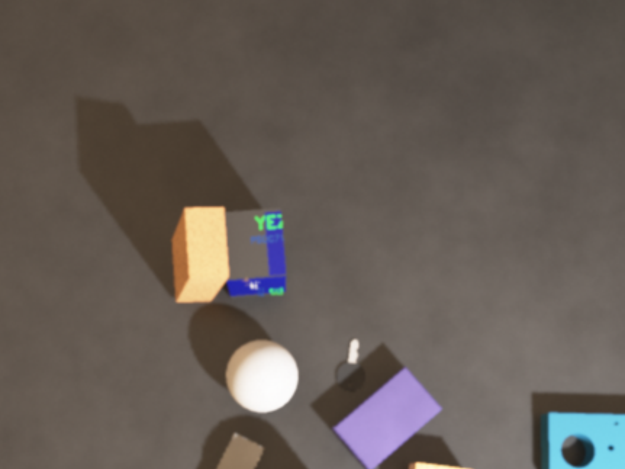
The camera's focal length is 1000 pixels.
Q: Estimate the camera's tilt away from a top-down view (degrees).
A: 14 degrees.
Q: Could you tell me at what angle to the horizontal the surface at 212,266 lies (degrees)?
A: 12 degrees.
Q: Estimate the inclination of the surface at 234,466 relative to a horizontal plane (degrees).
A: 0 degrees.
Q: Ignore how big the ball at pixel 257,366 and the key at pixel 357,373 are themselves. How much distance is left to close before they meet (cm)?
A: 4.5cm.
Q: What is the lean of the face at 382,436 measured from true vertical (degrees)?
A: 90 degrees.
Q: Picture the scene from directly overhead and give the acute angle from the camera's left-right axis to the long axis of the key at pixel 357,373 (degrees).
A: 83 degrees.
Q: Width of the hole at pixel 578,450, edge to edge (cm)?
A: 3.2cm.
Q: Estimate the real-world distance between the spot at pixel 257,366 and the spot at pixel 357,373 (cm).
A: 11.5cm.
